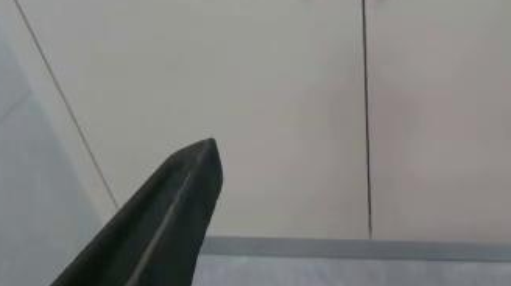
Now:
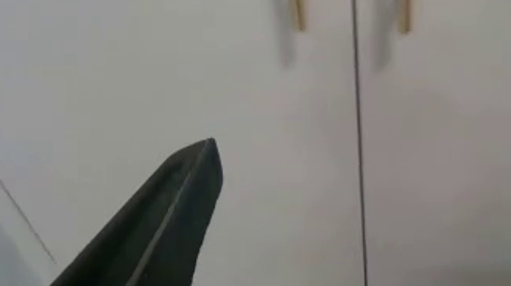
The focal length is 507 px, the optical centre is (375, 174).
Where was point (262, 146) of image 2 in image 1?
[286, 68]
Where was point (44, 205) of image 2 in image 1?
[102, 125]
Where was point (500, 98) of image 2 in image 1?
[476, 24]
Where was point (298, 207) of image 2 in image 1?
[313, 125]
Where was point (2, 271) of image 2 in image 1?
[63, 185]
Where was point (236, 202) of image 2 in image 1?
[261, 121]
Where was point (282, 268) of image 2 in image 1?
[298, 184]
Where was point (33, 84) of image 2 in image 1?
[105, 14]
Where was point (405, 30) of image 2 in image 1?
out of view
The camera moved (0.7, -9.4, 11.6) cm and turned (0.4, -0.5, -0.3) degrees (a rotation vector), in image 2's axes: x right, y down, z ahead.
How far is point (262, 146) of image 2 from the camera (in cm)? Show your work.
Match in image 1: (286, 68)
Lens distortion: small
Without the rotation = (286, 68) rotated by (-0.4, 0.5, 0.3) degrees = (291, 71)
Disparity in y = 71 − 146 = -75 px
Pixels from centre = 71 − 174 = -103 px
Depth = (focal length × move down − pixels from centre × move ahead) / disparity = (507 × (-9.4) − (-103) × 11.6) / (-75) = (-4765.8 − (-1194.8)) / (-75) = -3571 / (-75) = 47.6 cm
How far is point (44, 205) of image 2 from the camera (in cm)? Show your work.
Match in image 1: (102, 125)
Lens distortion: too large to triangulate
Estimated depth ≈ 53.2 cm
